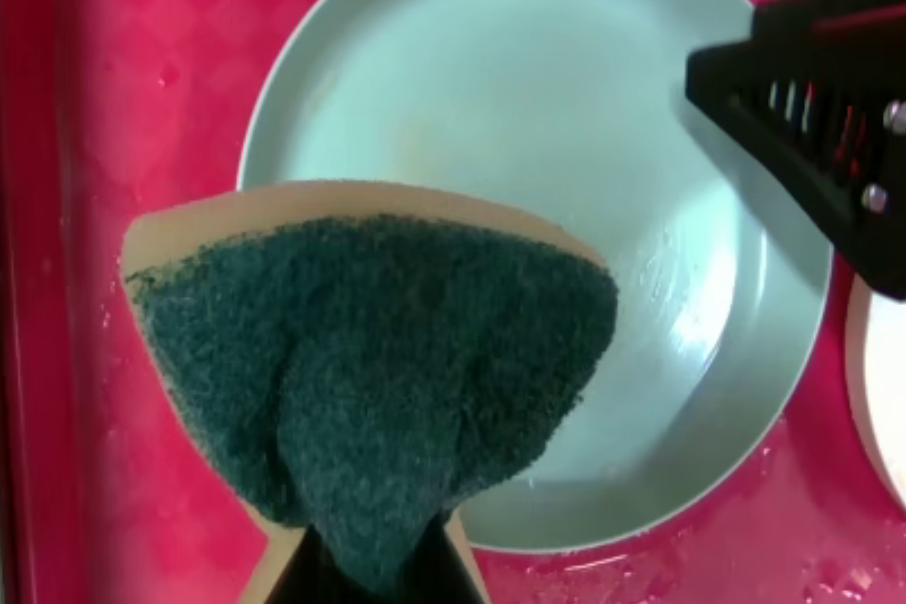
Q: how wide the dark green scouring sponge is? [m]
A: 0.038 metres.
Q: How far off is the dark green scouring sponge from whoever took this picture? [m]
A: 0.076 metres.
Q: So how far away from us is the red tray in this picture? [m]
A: 0.256 metres.
